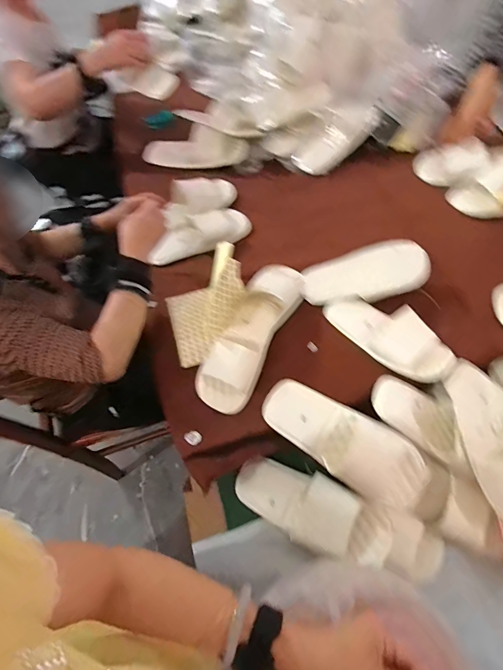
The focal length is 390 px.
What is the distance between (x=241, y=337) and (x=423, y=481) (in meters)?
0.39

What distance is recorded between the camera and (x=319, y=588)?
1.462 feet

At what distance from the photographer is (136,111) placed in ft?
4.04

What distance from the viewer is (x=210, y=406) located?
69.7cm

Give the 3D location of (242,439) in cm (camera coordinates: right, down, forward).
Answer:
(-1.5, 18.1, 67.5)

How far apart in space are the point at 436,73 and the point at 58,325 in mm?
1150

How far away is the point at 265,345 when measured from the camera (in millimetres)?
722

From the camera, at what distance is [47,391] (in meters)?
0.91

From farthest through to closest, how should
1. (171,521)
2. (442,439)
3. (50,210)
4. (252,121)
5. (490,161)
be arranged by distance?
1. (50,210)
2. (171,521)
3. (252,121)
4. (490,161)
5. (442,439)

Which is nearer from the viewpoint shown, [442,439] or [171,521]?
[442,439]

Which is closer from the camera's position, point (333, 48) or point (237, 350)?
point (237, 350)

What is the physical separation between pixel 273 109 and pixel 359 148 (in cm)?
27.0

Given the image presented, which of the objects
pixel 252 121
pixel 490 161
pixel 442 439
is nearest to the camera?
pixel 442 439

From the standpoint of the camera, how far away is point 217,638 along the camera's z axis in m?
0.36

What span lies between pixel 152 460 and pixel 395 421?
41.73 inches

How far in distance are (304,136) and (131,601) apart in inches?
39.24

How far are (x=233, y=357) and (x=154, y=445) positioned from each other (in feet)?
2.86

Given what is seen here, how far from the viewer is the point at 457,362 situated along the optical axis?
0.69m

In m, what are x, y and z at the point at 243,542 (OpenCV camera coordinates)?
(-0.013, 0.356, 0.668)

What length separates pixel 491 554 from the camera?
24.03 inches

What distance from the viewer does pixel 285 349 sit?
76.4cm

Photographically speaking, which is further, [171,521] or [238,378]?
[171,521]

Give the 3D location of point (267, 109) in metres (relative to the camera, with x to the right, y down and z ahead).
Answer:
(0.043, -0.614, 1.066)
